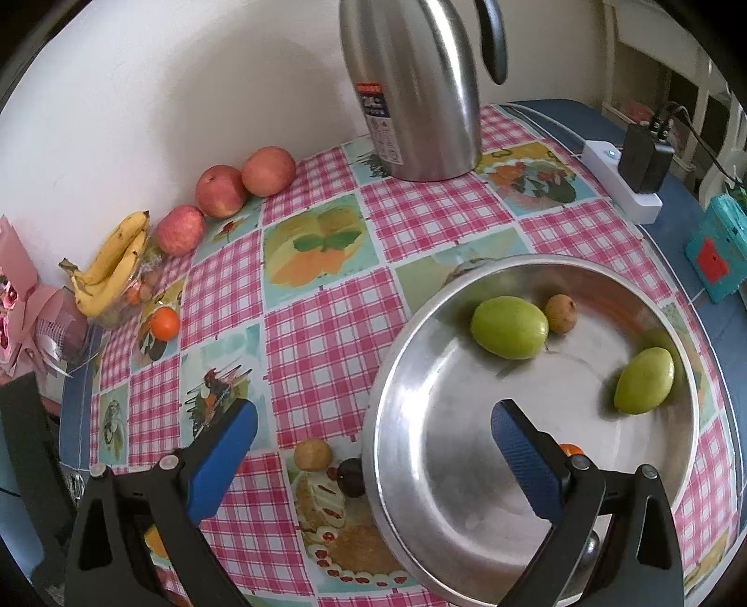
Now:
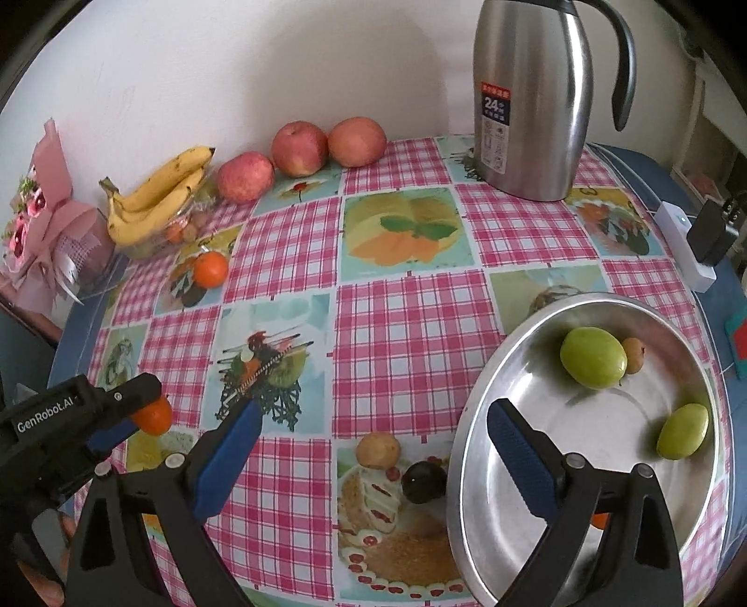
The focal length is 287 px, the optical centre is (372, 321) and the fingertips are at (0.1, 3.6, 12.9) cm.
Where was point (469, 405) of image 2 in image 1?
[372, 402]
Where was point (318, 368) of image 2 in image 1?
[258, 391]
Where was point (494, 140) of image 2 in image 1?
[383, 134]
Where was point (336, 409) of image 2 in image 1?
[278, 424]
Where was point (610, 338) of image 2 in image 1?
[521, 303]
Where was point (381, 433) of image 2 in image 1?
[314, 439]
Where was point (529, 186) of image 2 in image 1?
[433, 168]
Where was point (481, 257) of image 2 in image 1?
[385, 254]
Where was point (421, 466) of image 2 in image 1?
[348, 463]
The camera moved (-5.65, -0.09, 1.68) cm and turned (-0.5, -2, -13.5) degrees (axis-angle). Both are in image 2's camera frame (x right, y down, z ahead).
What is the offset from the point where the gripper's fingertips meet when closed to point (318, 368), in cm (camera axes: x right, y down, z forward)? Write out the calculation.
Match in image 1: (258, 391)
Lens distortion: too large to triangulate
Depth by eye ≈ 20.3 cm
Right of the camera = (x - centre x) * depth / focal length = (318 - 372) * 20.3 / 287 = -3.8 cm
Down from the camera = (y - centre y) * depth / focal length = (368 - 321) * 20.3 / 287 = 3.3 cm
Offset = (right, down, depth) - fingertips = (-3.8, 3.3, 20.3) - (0.1, 3.6, 12.9) = (-3.9, -0.3, 7.4) cm
Between the fingers? no
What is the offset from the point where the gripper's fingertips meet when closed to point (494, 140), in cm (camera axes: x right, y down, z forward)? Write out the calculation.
Match in image 1: (383, 134)
Lens distortion: too large to triangulate
Depth by eye ≈ 21.7 cm
Right of the camera ≈ 11.8 cm
Down from the camera ≈ -17.4 cm
Offset = (right, down, depth) - fingertips = (11.8, -17.4, 21.7) - (0.1, 3.6, 12.9) = (11.7, -21.0, 8.8) cm
Between the fingers? no
